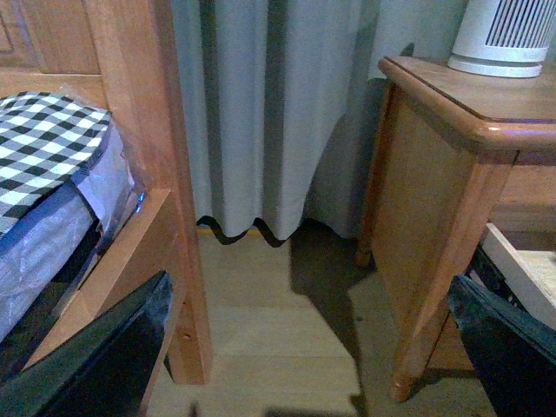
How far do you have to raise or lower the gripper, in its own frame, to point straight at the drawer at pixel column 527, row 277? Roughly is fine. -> In the gripper's frame, the vertical correction needed to align with the drawer at pixel column 527, row 277 is 0.14 metres down.
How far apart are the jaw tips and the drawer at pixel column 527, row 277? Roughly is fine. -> The fingertips are 0.31 metres from the drawer at pixel column 527, row 277.
